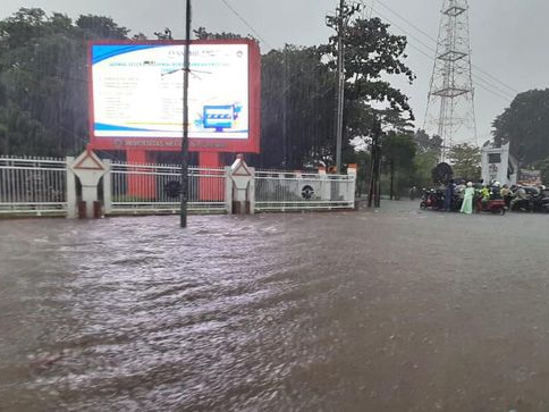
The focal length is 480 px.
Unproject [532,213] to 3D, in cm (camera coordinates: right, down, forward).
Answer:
(1159, 36, 2146)

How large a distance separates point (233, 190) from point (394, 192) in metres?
25.3

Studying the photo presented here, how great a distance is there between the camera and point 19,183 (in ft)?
40.1

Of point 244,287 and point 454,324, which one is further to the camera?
point 244,287

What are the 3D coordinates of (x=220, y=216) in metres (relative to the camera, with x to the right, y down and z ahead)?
(-1.58, 0.30, 14.31)

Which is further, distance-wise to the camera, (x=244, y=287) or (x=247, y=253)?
(x=247, y=253)

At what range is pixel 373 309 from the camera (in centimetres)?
465

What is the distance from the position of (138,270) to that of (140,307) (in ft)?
5.45

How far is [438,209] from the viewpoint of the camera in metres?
22.2

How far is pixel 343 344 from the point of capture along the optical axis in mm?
3707

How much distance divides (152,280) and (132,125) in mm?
15665

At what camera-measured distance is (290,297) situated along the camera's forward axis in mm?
5087

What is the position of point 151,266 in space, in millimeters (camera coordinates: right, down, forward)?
(-1642, 803, 6526)

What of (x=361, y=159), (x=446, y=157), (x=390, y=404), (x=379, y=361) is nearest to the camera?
(x=390, y=404)

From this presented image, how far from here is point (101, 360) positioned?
336cm

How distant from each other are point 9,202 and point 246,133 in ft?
32.6

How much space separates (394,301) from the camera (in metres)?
4.94

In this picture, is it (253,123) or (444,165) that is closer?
(253,123)

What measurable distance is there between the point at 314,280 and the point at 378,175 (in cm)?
1913

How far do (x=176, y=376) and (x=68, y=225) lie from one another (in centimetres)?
867

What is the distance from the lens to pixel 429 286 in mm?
5635

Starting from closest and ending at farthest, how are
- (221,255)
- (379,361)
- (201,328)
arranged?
1. (379,361)
2. (201,328)
3. (221,255)

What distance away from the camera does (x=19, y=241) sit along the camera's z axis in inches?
329
